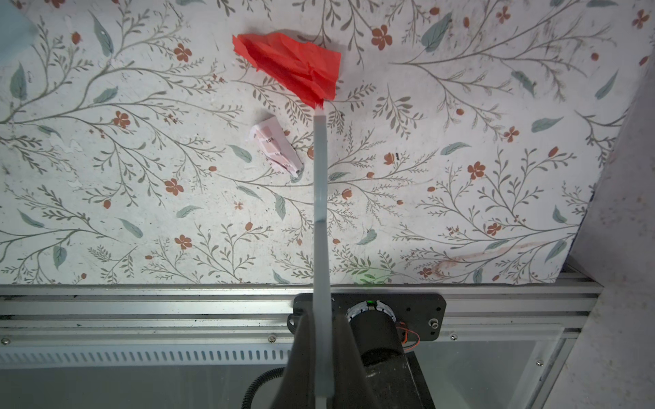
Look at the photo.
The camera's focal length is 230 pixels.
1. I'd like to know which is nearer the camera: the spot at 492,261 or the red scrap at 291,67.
red scrap at 291,67
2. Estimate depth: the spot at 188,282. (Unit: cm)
28.8
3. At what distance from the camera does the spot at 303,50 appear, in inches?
7.8
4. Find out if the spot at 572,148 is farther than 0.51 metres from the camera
nope
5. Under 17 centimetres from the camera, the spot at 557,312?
nope
